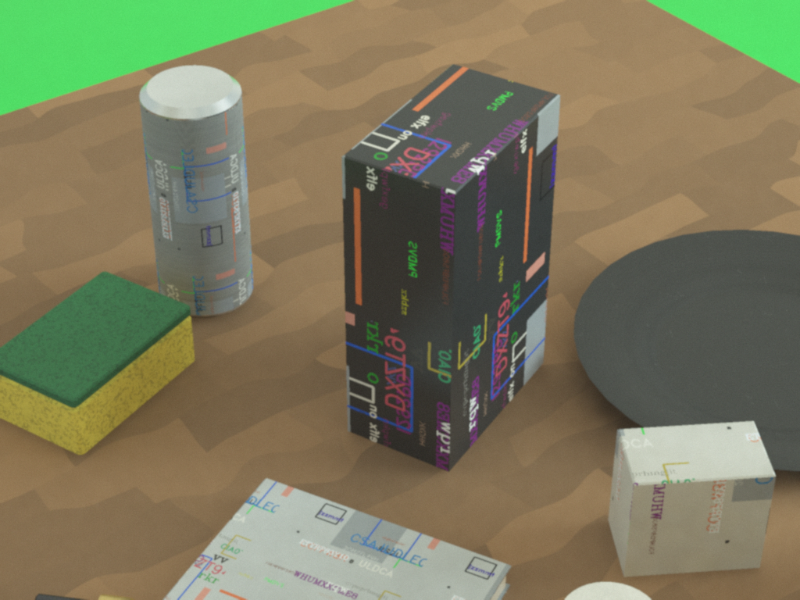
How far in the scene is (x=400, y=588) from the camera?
776 millimetres

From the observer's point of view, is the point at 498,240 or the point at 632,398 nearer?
the point at 498,240

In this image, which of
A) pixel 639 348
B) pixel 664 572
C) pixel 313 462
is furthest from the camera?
pixel 639 348

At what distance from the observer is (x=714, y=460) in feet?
2.552

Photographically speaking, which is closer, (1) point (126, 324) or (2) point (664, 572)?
(2) point (664, 572)

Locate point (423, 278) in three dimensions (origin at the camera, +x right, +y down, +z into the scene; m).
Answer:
(0.011, -0.010, 0.797)

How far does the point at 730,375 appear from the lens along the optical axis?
91.4 centimetres

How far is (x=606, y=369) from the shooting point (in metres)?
0.902

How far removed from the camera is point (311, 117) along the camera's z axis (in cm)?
113.6

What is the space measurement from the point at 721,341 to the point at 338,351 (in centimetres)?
20.8

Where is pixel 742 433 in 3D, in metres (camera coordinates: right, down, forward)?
(0.157, 0.061, 0.793)

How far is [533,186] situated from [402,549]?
0.186 meters

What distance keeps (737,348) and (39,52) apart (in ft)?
6.908

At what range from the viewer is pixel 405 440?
2.830 feet

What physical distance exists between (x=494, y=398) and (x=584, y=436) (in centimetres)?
5.0

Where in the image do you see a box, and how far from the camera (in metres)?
(690,498), 0.774 metres

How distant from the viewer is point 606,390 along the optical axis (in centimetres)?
88.6

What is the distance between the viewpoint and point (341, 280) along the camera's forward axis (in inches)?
38.94
